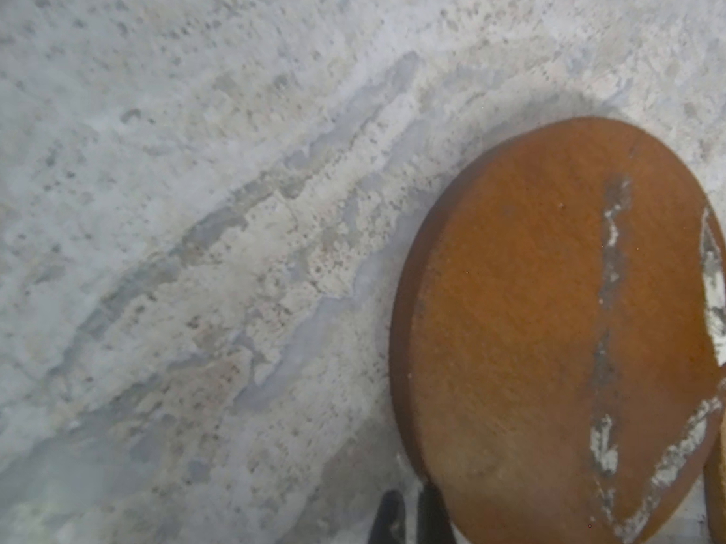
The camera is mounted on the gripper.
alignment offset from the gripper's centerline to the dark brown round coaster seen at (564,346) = Right by 0.040 m / up by 0.023 m.
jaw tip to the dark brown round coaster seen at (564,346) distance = 0.052 m.
